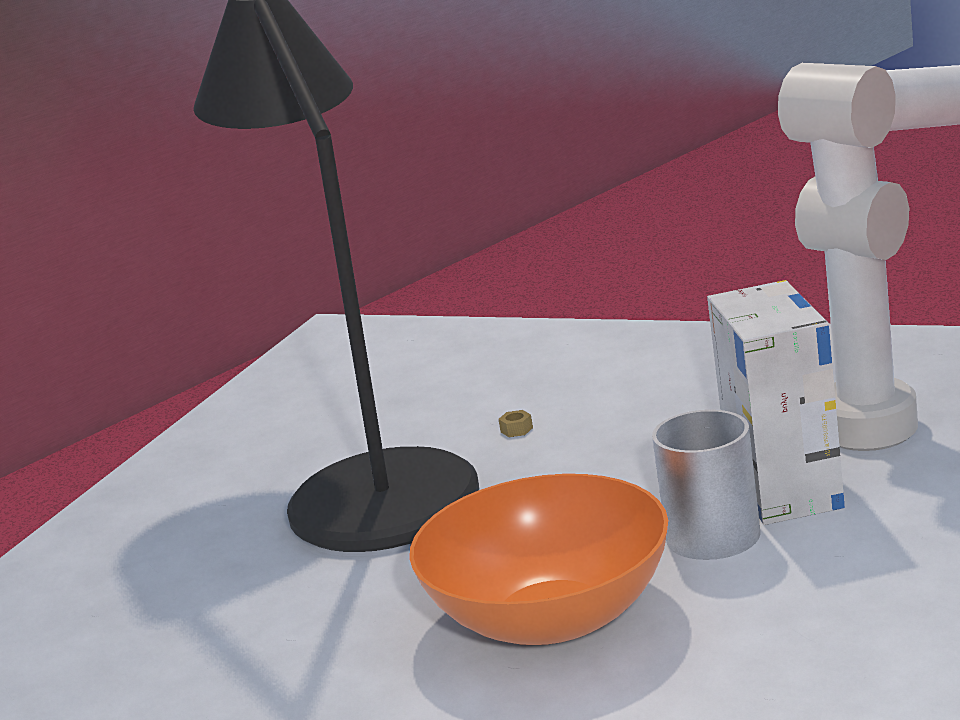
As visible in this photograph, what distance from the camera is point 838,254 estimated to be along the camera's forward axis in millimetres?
1301

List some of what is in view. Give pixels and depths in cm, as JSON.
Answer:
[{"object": "box", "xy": [780, 396], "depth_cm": 122.4}, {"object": "mug", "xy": [707, 483], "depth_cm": 120.3}]

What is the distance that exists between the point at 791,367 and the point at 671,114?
13.450 ft

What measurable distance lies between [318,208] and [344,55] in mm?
399

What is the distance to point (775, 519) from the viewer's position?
1.261 meters

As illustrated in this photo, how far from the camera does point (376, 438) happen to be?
135.2 centimetres

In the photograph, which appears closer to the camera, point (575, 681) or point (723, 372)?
point (575, 681)

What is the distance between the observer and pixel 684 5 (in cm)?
517.9

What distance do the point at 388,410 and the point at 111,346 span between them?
249.0 cm

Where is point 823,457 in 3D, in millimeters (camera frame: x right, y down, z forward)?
(258, 73, 1247)

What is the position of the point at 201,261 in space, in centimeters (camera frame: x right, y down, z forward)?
(-68.3, -24.2, 407.8)

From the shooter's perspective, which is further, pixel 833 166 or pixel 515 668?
pixel 833 166

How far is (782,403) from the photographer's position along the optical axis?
48.27 inches

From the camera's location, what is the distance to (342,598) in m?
1.262

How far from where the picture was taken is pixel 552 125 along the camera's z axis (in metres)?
4.858

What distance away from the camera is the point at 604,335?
166.5 cm

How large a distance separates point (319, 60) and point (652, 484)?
44.0cm

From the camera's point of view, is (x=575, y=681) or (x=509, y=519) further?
(x=509, y=519)
